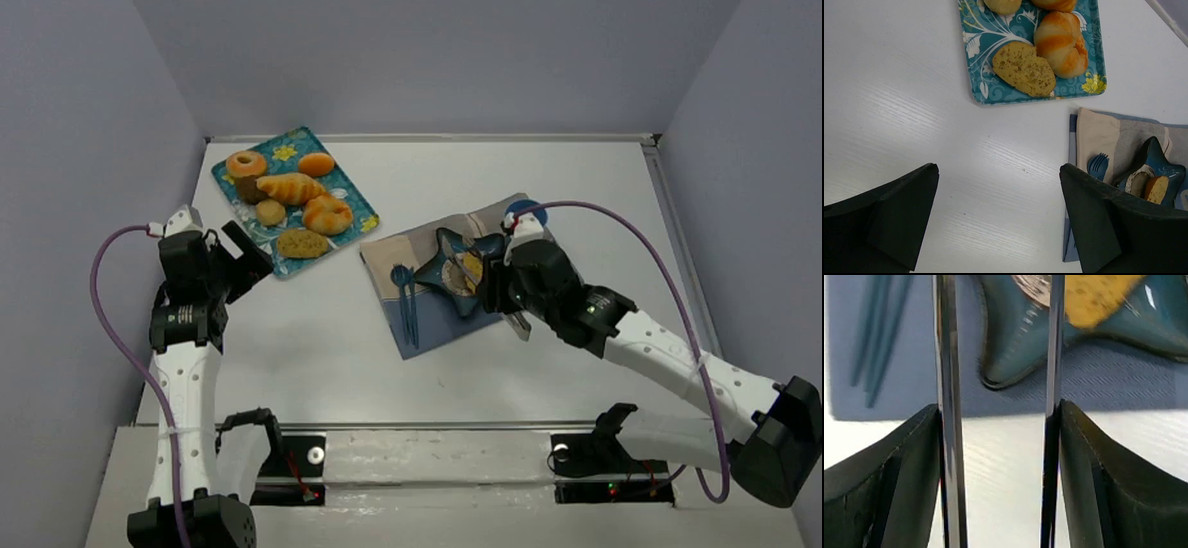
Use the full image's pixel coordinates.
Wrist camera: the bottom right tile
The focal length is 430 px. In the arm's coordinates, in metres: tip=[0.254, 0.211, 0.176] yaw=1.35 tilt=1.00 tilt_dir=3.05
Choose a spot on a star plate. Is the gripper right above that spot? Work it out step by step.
Star plate: pixel (997, 349)
Going straight down, the gripper lands at: (1050, 408)
Error right in the image ~ -0.031 m
Error up in the image ~ 0.038 m
Image right, in the arm's axes = (cos(yaw), sin(yaw)) = (cos(1.35), sin(1.35)) = (0.219, 0.976)
Image up, in the arm's axes = (-sin(yaw), cos(yaw)) = (-0.976, 0.219)
Move = error right * image right + error up * image up = -0.031 * (0.219, 0.976) + 0.038 * (-0.976, 0.219) = (-0.044, -0.022) m
Target = tip + move = (0.254, 0.211) + (-0.044, -0.022) = (0.210, 0.189) m
Distance to move = sqrt((-0.044)**2 + (-0.022)**2) = 0.049 m
Lined up (within 0.02 m)? 0.049 >= 0.02, so no
